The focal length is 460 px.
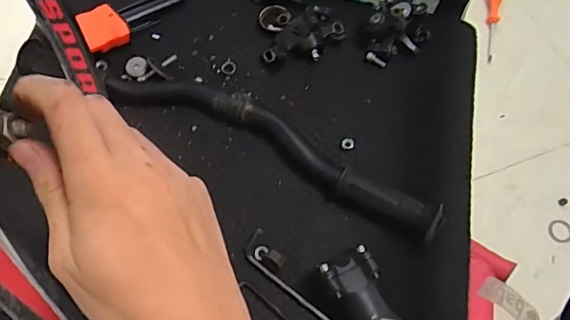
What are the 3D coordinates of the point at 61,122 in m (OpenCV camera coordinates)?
(-0.094, -0.016, 0.188)

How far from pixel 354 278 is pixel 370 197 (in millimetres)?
72

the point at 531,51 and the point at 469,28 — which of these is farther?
the point at 531,51

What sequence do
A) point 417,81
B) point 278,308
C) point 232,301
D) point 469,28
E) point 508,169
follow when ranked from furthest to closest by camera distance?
point 508,169
point 469,28
point 417,81
point 278,308
point 232,301

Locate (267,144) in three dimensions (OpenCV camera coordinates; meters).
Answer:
(-0.016, -0.014, 0.424)

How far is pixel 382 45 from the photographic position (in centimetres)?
45.0

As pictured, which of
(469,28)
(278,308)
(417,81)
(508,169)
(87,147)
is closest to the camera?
(87,147)

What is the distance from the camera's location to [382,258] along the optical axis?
37.6 centimetres

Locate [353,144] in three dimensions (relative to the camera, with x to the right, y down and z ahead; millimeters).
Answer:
(62, -14, 420)

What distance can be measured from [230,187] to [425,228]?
0.168 m

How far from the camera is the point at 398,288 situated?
36.6 centimetres

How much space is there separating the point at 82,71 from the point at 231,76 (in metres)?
0.138

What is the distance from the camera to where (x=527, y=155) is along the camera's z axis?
2.855 ft

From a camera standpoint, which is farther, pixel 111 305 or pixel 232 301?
pixel 232 301

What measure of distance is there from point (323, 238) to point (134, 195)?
0.221 meters

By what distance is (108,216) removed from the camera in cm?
19.2

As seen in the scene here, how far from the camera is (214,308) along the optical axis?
0.682 ft

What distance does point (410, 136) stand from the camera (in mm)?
429

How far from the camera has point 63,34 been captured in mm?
380

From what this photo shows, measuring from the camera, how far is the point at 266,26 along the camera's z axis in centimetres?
47.0

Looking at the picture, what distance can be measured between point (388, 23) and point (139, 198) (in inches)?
12.67

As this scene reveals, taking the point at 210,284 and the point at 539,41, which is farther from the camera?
the point at 539,41

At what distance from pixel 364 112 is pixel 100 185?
29.8cm
